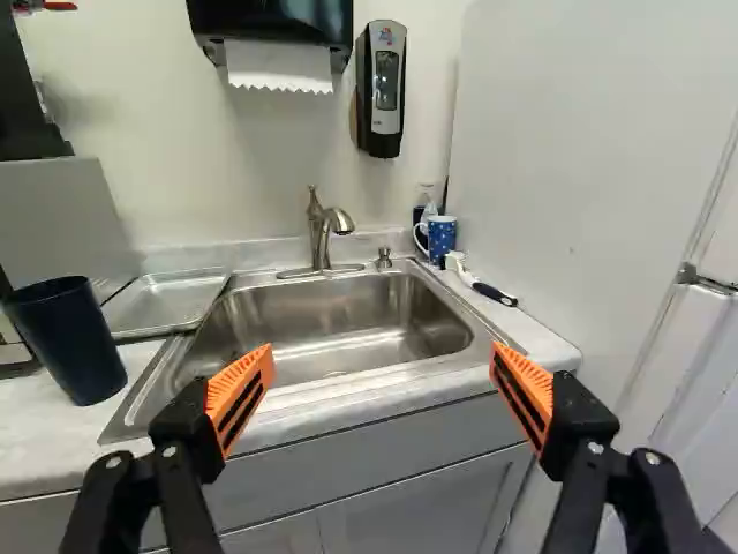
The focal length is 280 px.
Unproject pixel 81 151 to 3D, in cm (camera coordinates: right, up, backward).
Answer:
(-72.7, 33.5, -64.8)

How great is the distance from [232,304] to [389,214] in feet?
1.79

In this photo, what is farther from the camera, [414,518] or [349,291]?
[349,291]

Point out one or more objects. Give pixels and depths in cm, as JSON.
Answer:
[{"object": "sink", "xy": [334, 316], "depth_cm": 82.3}, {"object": "tray", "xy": [167, 305], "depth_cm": 64.3}]

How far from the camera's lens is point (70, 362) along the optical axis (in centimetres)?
35.0

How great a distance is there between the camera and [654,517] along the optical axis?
82 mm

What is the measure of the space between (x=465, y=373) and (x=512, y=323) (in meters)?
0.19

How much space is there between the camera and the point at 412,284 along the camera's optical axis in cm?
81.5

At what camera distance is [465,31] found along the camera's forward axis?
70.0 cm

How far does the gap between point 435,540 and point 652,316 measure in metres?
0.62

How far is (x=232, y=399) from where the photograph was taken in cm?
13.2

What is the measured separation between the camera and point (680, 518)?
79 mm

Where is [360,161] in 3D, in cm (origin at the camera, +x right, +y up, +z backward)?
(-5.8, 38.7, -83.1)

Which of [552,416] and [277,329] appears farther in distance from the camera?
[277,329]

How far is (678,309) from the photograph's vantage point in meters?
0.34

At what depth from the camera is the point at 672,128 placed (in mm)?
322

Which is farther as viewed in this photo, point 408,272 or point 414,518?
point 408,272

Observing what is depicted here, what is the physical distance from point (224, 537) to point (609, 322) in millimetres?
672
